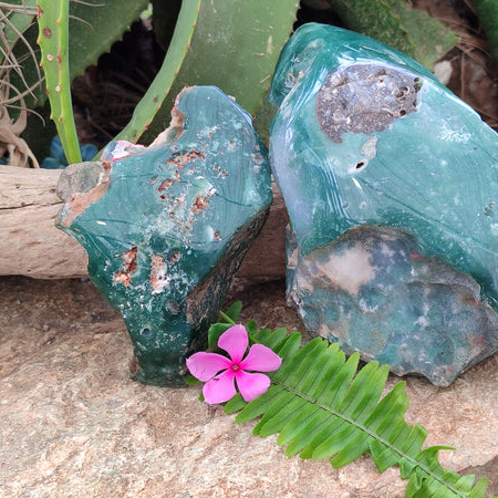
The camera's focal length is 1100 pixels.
The width across the pink flower works out to 4cm.
